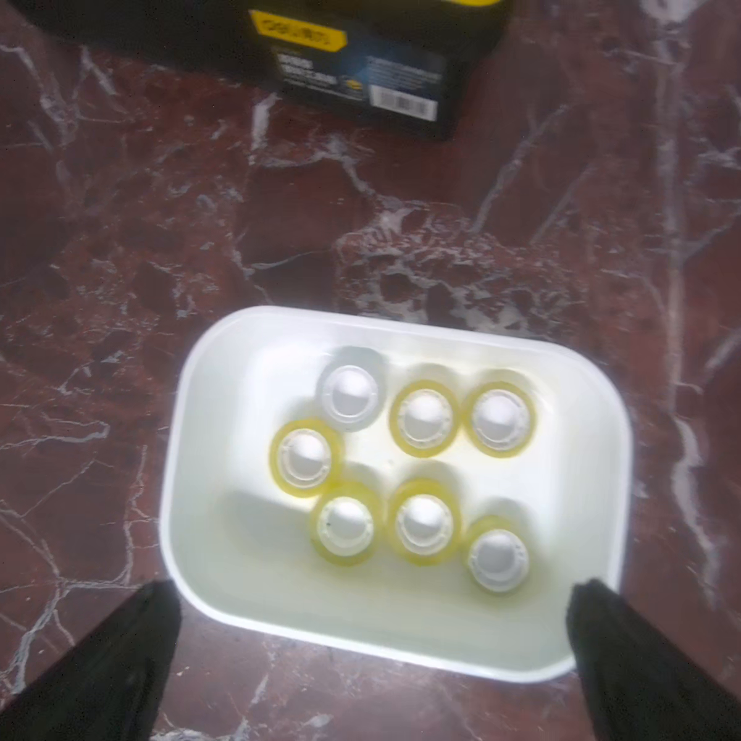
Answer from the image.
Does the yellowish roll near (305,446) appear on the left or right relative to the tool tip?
left
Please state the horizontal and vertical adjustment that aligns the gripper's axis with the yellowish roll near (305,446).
4.9 cm to the left, 9.1 cm down.
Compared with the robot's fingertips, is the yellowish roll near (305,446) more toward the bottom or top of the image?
Top.
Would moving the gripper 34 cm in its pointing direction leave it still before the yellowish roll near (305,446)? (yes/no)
No.
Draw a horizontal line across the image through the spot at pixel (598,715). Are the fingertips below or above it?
Above.
